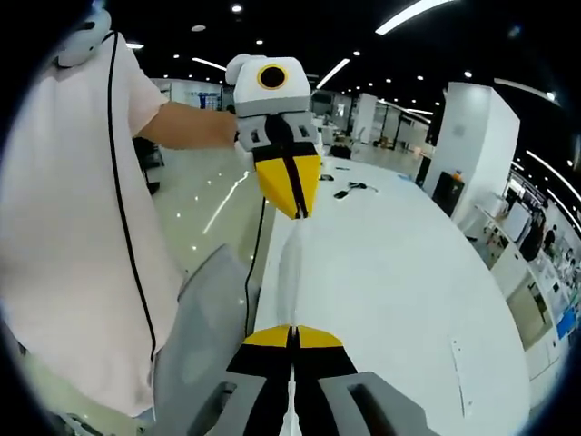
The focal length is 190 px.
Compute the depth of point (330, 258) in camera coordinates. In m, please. 0.616 metres
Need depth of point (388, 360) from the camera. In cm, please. 35.0 centimetres
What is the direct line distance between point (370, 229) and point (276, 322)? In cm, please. 56.8 centimetres
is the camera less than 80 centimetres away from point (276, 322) yes
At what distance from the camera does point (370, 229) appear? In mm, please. 779 millimetres
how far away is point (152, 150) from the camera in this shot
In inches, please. 113.3 inches
